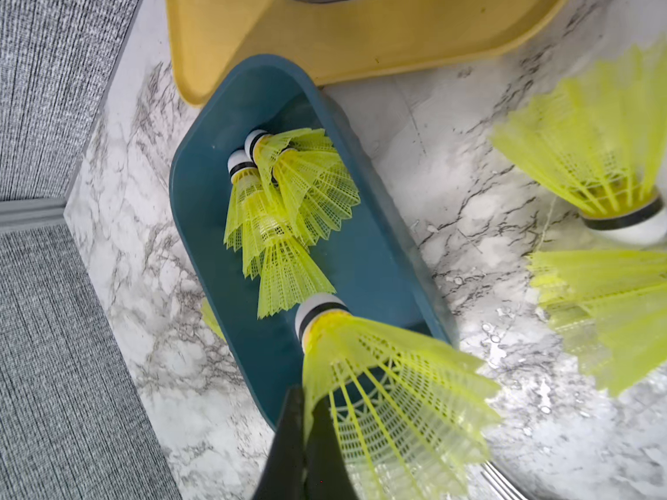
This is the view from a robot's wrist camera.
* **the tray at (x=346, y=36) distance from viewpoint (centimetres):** 20
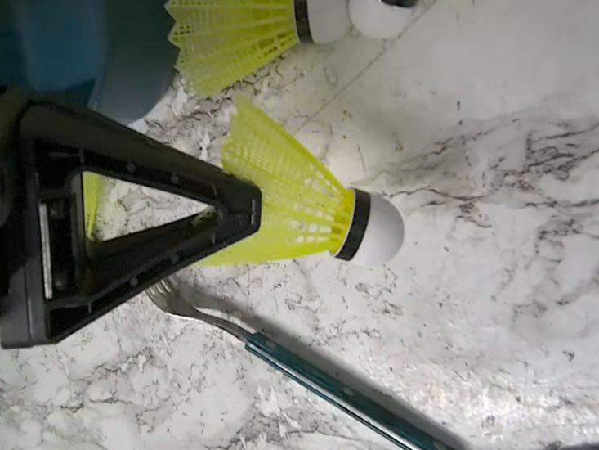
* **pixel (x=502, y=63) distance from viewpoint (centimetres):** 23
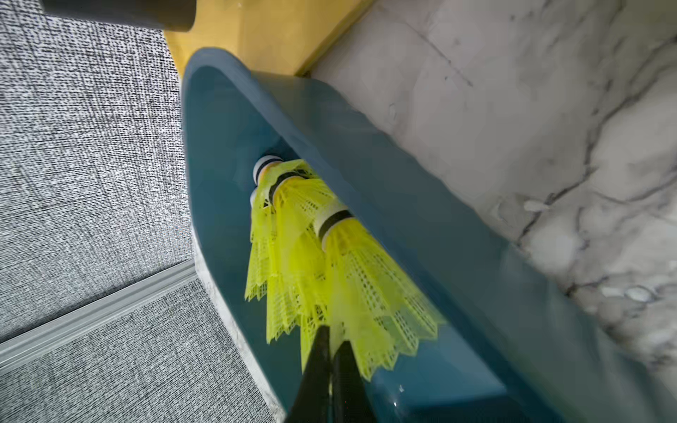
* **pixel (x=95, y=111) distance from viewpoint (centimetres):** 31
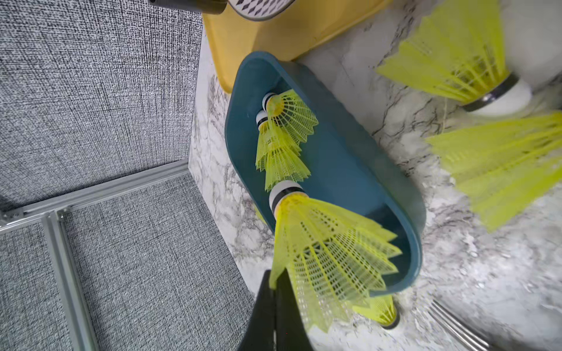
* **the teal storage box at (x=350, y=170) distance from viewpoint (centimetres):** 22
